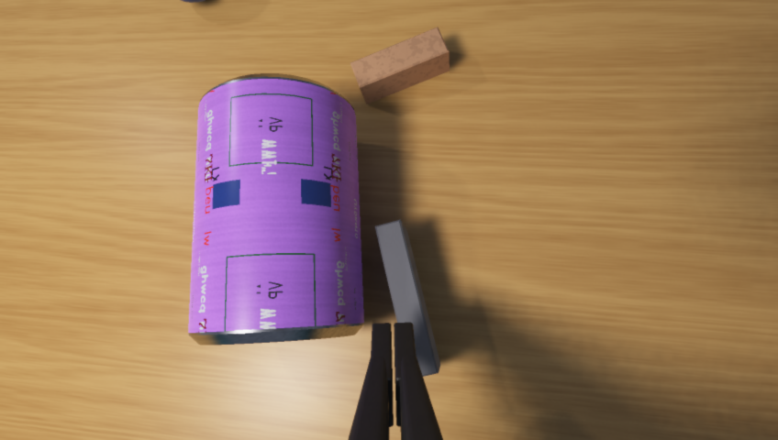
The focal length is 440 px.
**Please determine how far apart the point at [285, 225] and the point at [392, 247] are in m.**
Approx. 0.052 m.

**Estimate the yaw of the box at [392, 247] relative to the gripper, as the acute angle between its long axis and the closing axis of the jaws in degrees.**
Approx. 78°.

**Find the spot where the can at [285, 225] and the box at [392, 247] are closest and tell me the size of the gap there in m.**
Approx. 0.007 m.

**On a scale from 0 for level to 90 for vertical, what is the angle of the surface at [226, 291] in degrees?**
Approx. 11°.

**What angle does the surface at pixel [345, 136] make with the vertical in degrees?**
Approx. 18°.

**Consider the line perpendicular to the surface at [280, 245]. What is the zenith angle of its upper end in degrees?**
Approx. 23°.

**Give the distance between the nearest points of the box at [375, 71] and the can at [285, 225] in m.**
Approx. 0.018 m.

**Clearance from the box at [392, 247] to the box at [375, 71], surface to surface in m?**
Approx. 0.078 m.

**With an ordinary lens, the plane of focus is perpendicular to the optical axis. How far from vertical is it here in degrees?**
Approx. 75°.

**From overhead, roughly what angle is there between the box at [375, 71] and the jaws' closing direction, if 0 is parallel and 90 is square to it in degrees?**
Approx. 18°.

